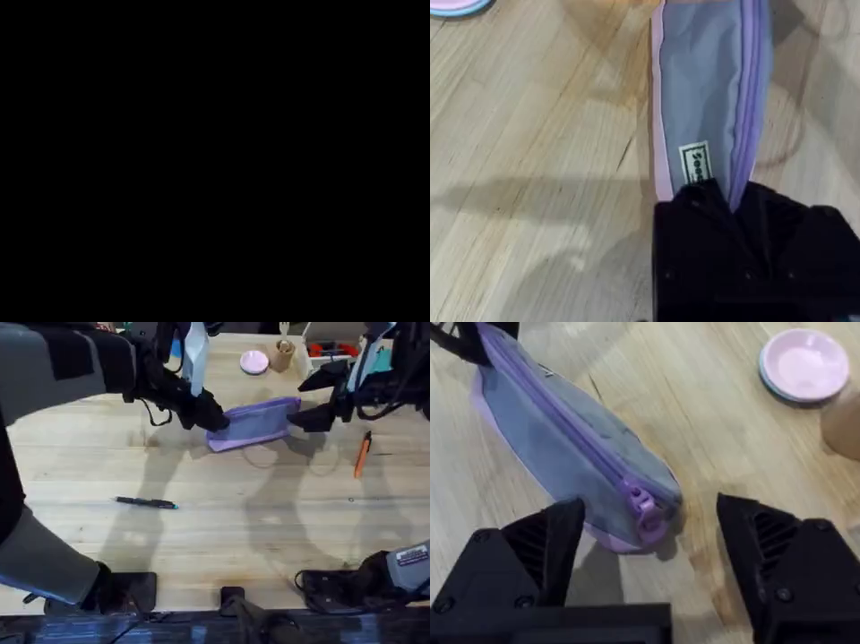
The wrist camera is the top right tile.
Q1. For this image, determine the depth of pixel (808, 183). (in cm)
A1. 29.3 centimeters.

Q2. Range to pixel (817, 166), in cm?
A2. 29.9 centimeters.

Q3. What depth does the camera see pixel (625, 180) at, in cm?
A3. 26.0 centimeters.

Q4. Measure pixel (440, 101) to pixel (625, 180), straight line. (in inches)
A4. 5.9 inches.

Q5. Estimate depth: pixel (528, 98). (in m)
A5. 0.259 meters.

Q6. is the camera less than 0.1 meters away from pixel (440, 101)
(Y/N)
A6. N.

